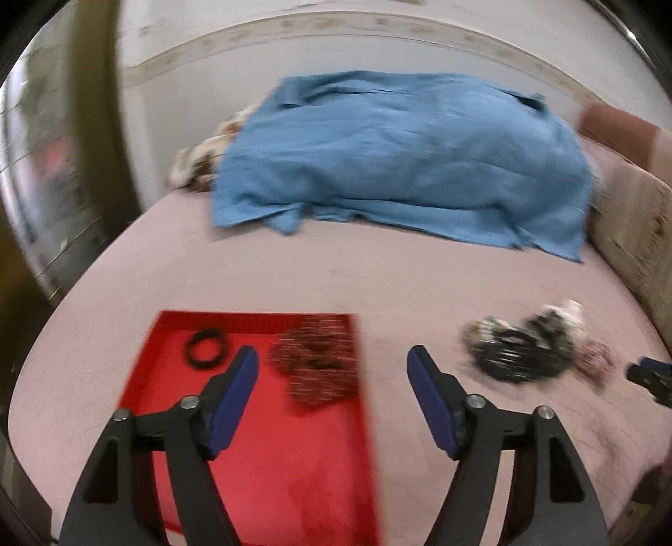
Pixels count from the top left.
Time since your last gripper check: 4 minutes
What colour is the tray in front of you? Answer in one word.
Red

Would you say the red tray located at x=261, y=453 is behind the patterned fabric located at x=197, y=159, depth-wise, from the camera's view?
nope

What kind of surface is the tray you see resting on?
A pale pinkish, fabric-covered surface

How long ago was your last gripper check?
4 minutes ago

Determine whether the dark red scrunchie located at x=317, y=365 is positioned at a distance of less than 12 centimeters from the camera.
nope

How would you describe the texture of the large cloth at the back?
Wrinkled and draped in folds

